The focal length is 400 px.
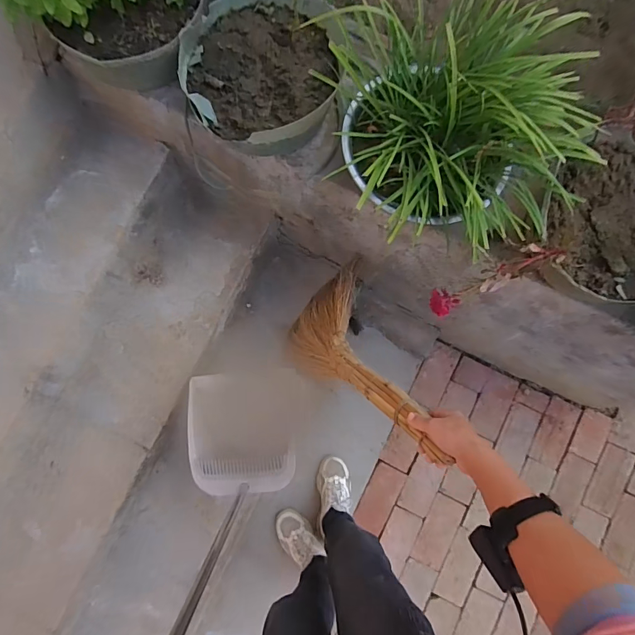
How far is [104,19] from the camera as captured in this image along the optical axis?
825 millimetres

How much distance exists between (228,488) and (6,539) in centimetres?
58.1

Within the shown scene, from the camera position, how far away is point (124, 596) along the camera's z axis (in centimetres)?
101.7

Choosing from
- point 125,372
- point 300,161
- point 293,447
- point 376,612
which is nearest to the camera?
point 376,612

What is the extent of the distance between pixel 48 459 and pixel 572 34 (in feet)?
7.51

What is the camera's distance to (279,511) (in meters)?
1.21

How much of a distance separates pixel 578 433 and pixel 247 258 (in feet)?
4.11

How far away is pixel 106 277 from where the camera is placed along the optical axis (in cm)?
101.1

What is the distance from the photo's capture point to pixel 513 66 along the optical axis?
69.9 centimetres

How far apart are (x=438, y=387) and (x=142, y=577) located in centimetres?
107.7

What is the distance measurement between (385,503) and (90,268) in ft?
3.67

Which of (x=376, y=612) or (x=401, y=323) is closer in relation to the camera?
(x=376, y=612)

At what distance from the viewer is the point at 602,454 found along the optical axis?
136.2 centimetres

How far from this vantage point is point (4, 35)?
0.92m

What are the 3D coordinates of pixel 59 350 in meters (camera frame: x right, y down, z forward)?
(-0.651, 0.084, 0.992)

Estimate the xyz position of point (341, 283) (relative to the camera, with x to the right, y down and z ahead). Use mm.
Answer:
(58, -82, 1015)

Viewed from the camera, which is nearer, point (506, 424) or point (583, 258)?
point (583, 258)

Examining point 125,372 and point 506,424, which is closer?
point 125,372

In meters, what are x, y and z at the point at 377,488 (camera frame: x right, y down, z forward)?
(0.199, 0.571, 1.300)

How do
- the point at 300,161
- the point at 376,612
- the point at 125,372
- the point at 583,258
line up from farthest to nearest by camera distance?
1. the point at 125,372
2. the point at 300,161
3. the point at 583,258
4. the point at 376,612

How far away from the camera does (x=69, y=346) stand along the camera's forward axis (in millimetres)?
999

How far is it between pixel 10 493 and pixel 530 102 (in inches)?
54.72

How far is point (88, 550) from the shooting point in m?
0.98
